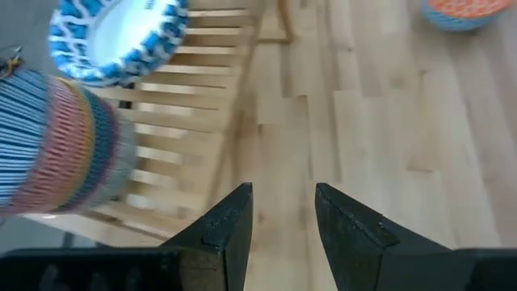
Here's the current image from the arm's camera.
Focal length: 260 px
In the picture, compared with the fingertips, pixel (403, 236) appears lower.
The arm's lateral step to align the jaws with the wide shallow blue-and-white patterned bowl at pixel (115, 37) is 7.7 inches to the left.
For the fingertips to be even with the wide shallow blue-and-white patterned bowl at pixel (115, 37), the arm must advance 10.3 inches.
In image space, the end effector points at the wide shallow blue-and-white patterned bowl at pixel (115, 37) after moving up.
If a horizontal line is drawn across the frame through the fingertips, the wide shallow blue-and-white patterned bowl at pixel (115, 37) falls above it.
